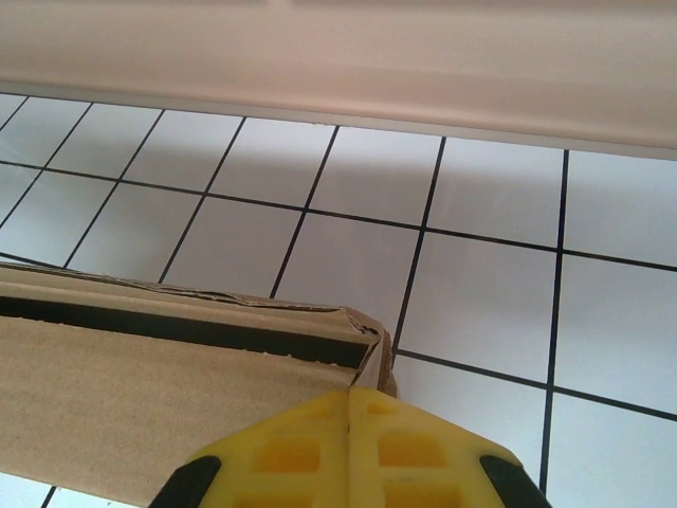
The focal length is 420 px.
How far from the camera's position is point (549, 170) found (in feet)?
1.101

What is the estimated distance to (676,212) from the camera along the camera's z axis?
0.990 feet

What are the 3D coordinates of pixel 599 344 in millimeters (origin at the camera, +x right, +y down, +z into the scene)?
(169, 56, 268)

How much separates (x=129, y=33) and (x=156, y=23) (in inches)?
1.58

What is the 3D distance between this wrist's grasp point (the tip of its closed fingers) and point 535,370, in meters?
0.217

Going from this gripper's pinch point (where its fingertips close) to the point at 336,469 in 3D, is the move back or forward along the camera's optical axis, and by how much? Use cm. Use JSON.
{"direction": "back", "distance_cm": 3.3}

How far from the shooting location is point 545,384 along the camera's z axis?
0.858ft

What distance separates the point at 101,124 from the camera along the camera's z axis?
457 mm

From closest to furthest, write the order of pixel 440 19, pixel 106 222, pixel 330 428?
pixel 330 428
pixel 440 19
pixel 106 222

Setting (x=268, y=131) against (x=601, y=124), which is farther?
(x=268, y=131)

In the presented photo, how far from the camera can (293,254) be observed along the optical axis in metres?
0.337

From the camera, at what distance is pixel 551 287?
0.291 metres

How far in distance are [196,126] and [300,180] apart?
0.470ft

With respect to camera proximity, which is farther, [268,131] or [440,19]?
[268,131]

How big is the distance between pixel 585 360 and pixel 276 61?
357 mm

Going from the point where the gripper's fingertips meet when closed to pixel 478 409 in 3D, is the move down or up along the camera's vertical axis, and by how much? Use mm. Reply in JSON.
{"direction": "down", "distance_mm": 60}

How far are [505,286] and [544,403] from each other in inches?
3.19

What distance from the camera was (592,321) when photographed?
27.5 cm

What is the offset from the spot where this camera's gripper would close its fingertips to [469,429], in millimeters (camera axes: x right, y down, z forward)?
(79, 71, 164)

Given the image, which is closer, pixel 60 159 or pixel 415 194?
pixel 415 194

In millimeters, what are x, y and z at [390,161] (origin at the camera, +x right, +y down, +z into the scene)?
(46, -85, 366)

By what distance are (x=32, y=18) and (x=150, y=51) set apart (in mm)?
139

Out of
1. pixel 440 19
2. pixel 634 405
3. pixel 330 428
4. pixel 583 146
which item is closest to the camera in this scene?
pixel 330 428

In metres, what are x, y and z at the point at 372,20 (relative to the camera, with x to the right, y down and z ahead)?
(0.028, -0.191, 0.333)

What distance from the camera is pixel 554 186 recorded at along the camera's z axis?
1.075 feet

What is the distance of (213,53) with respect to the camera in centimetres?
41.1

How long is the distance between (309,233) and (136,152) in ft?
0.714
